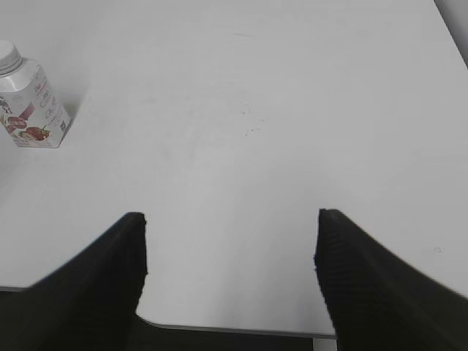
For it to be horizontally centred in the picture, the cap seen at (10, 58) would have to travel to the right.
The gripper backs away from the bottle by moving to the right.
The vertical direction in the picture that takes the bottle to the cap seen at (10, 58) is up.
